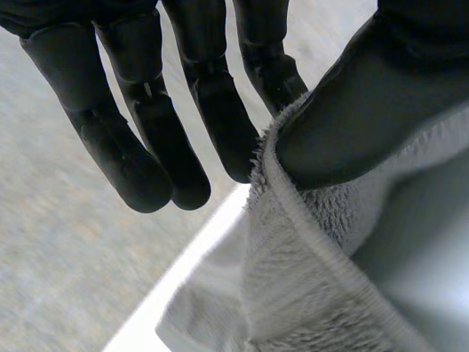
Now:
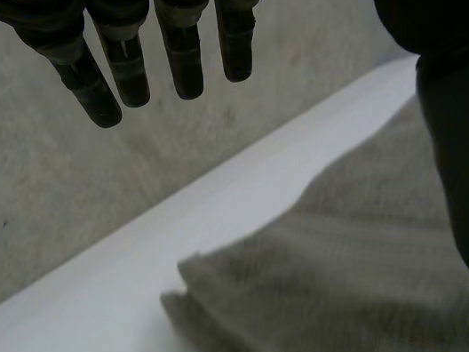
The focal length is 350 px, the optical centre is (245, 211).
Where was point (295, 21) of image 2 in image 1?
out of view
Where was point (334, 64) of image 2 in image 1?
out of view
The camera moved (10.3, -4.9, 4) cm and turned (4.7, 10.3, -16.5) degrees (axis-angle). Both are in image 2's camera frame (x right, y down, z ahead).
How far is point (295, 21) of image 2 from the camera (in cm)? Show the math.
Match in image 1: out of view, so can't triangulate
Depth by eye ~ 73.9 cm
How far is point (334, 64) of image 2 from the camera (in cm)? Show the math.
Match in image 1: out of view, so can't triangulate
Depth by eye ~ 80.4 cm
